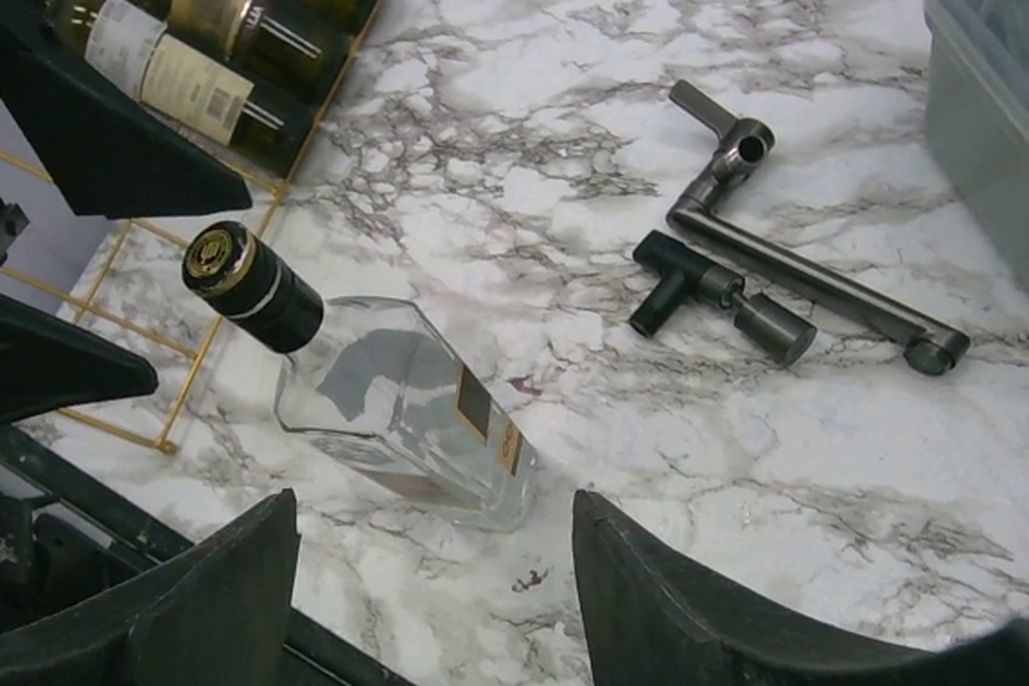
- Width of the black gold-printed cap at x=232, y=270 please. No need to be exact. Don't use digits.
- three centimetres
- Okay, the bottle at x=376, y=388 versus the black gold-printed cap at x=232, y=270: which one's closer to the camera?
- the black gold-printed cap
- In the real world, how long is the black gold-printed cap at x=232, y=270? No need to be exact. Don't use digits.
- five centimetres
